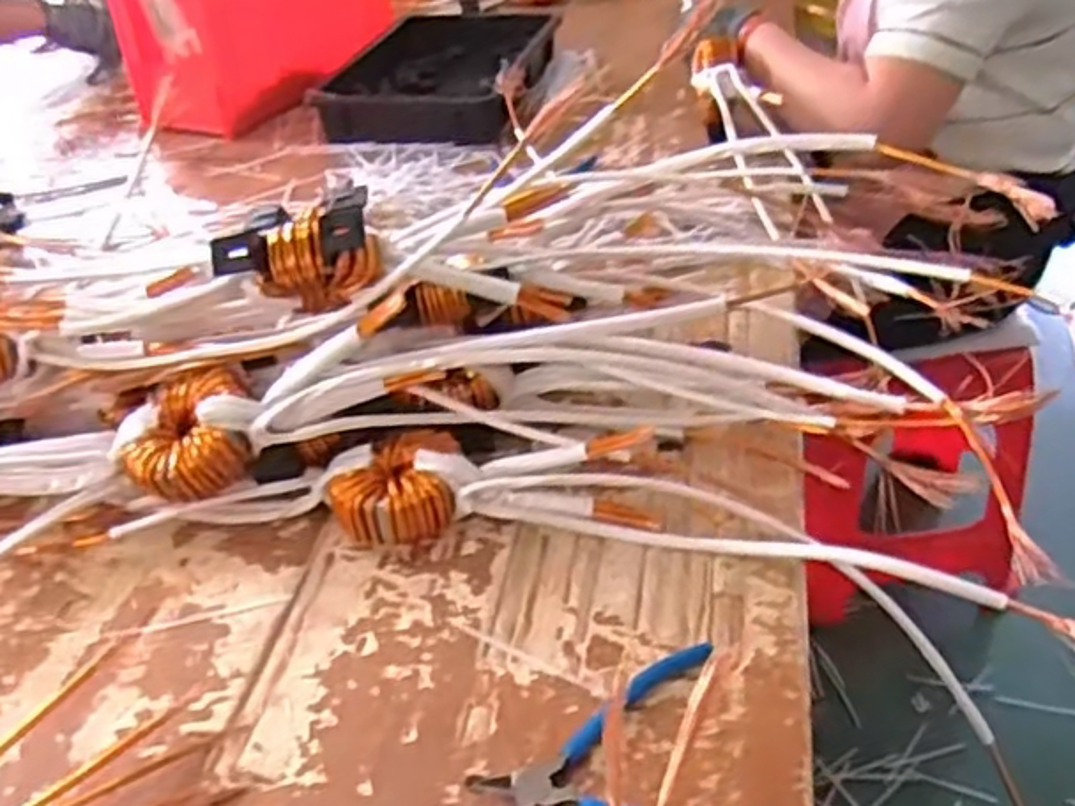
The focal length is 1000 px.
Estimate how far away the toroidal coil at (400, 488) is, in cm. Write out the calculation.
Edge pixels: (324, 494), (455, 494)
Real size: about 8.7 cm
Apparent size = 455 - 324 = 131 px
Depth = focal length * real size / apparent size = 1000 * 8.7 / 131 = 66.4 cm
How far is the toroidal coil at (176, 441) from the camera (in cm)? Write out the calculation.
Edge pixels: (186, 370), (186, 502)
Real size: about 8.6 cm
Apparent size = 502 - 370 = 132 px
Depth = focal length * real size / apparent size = 1000 * 8.6 / 132 = 65.2 cm
